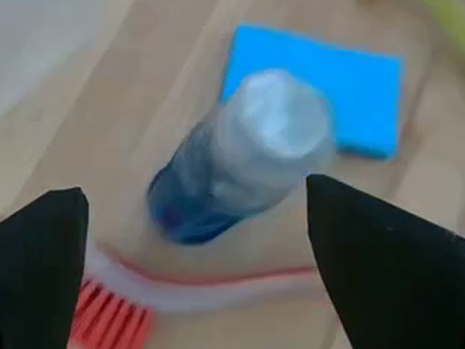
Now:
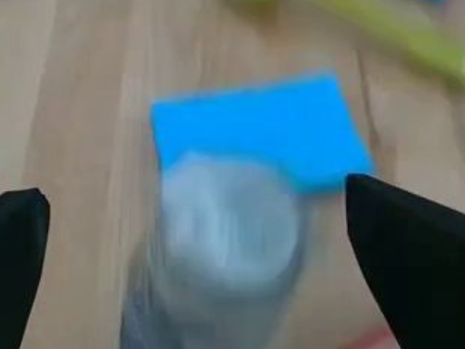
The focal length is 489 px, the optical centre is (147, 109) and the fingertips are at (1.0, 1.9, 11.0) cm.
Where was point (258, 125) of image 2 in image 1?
[318, 76]
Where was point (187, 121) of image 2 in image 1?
[263, 48]
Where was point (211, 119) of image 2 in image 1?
[282, 56]
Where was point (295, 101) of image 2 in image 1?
[358, 71]
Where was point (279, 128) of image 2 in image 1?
[334, 86]
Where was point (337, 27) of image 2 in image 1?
[425, 24]
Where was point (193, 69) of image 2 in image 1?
[284, 8]
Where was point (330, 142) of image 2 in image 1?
[370, 116]
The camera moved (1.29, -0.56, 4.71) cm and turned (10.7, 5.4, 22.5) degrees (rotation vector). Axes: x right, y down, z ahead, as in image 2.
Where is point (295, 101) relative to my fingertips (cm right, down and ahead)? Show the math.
In image 1: (358, 71)
Lens distortion: small
Without the rotation = (358, 71) rotated by (-10.7, -5.4, -22.5) degrees = (293, 94)
Disparity in y = 94 − 101 = -7 px, too small to triangulate
Estimated depth ≈ 26.0 cm
Right of the camera = (x − centre x) × depth ÷ focal length = (295 − 147) × 26.0 ÷ 489 = 7.9 cm
Down from the camera = (y − centre y) × depth ÷ focal length = (101 − 109) × 26.0 ÷ 489 = -0.4 cm
From the fingertips = (right, down, depth) − fingertips = (7.9, -0.4, 26.0) − (1.0, 1.9, 11.0) = (6.9, -2.3, 15.0) cm
Would the fingertips close on that exact spot? no
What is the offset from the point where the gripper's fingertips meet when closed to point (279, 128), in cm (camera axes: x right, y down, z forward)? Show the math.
In image 1: (334, 86)
Lens distortion: small, but the parallax is too slight for a reliable depth
Estimated depth ≈ 25.3 cm
Right of the camera = (x − centre x) × depth ÷ focal length = (279 − 147) × 25.3 ÷ 489 = 6.8 cm
Down from the camera = (y − centre y) × depth ÷ focal length = (128 − 109) × 25.3 ÷ 489 = 1.0 cm
From the fingertips = (right, down, depth) − fingertips = (6.8, 1.0, 25.3) − (1.0, 1.9, 11.0) = (5.8, -0.9, 14.3) cm
Would the fingertips close on that exact spot? no
